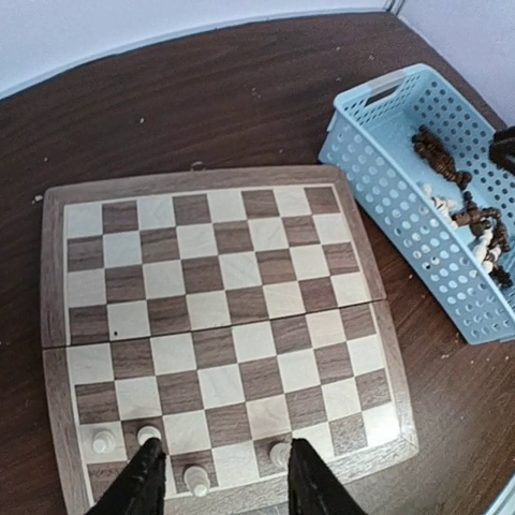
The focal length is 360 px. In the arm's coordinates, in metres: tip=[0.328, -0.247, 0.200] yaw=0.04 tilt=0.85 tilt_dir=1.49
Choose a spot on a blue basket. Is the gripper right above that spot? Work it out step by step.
Blue basket: pixel (378, 117)
Where the gripper would land: (197, 433)
Error right in the picture: about 0.208 m
Error up in the picture: about 0.343 m
Picture right, in the arm's axes = (cos(yaw), sin(yaw)) = (cos(0.04), sin(0.04)) = (0.999, 0.040)
Picture up, in the arm's axes = (-sin(yaw), cos(yaw)) = (-0.040, 0.999)
Move = error right * picture right + error up * picture up = 0.208 * (0.999, 0.040) + 0.343 * (-0.040, 0.999) = (0.194, 0.351) m
Goal = tip + move = (0.328, -0.247) + (0.194, 0.351) = (0.522, 0.104) m
Length of the move = sqrt(0.194^2 + 0.351^2) = 0.401 m
Lined up (within 0.02 m)? 0.401 >= 0.02, so no
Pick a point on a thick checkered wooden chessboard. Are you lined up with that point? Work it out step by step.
Thick checkered wooden chessboard: pixel (220, 311)
Where the gripper would land: (197, 433)
Error right in the picture: about 0.015 m
Error up in the picture: about 0.091 m
Picture right, in the arm's axes = (cos(yaw), sin(yaw)) = (cos(0.04), sin(0.04)) = (0.999, 0.040)
Picture up, in the arm's axes = (-sin(yaw), cos(yaw)) = (-0.040, 0.999)
Move = error right * picture right + error up * picture up = 0.015 * (0.999, 0.040) + 0.091 * (-0.040, 0.999) = (0.011, 0.092) m
Goal = tip + move = (0.328, -0.247) + (0.011, 0.092) = (0.339, -0.155) m
Length of the move = sqrt(0.011^2 + 0.092^2) = 0.093 m
Lined up (within 0.02 m)? 0.093 >= 0.02, so no
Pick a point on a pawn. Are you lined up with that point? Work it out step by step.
Pawn: pixel (196, 480)
Where the gripper would land: (197, 433)
Error right in the picture: about 0.000 m
Error up in the picture: about -0.035 m
Picture right, in the arm's axes = (cos(yaw), sin(yaw)) = (cos(0.04), sin(0.04)) = (0.999, 0.040)
Picture up, in the arm's axes = (-sin(yaw), cos(yaw)) = (-0.040, 0.999)
Move = error right * picture right + error up * picture up = 0.000 * (0.999, 0.040) + (-0.035) * (-0.040, 0.999) = (0.001, -0.035) m
Goal = tip + move = (0.328, -0.247) + (0.001, -0.035) = (0.329, -0.282) m
Length of the move = sqrt(0.001^2 + (-0.035)^2) = 0.035 m
Lined up (within 0.02 m)? 0.035 >= 0.02, so no
